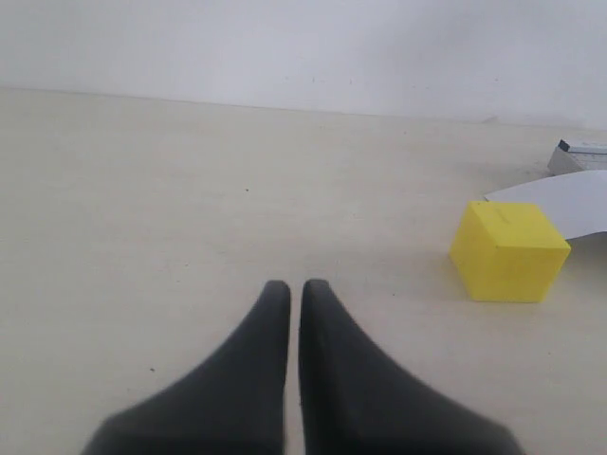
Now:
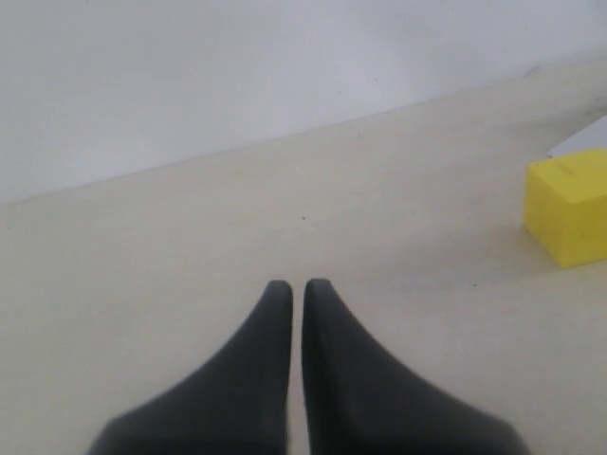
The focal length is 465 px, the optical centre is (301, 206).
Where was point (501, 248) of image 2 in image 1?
[425, 269]
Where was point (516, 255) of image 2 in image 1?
[436, 279]
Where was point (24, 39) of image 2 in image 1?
out of view
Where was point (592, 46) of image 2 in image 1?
[545, 114]
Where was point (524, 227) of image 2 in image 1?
[449, 257]
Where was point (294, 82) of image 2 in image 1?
[273, 57]
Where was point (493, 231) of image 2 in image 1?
[422, 252]
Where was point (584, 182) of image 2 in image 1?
[514, 230]
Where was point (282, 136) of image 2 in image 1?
[246, 106]
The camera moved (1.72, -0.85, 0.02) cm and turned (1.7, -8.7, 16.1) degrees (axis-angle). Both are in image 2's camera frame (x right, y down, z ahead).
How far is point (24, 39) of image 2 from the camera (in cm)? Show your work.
Match in image 1: out of view, so can't triangulate
Estimated depth ≈ 59.0 cm
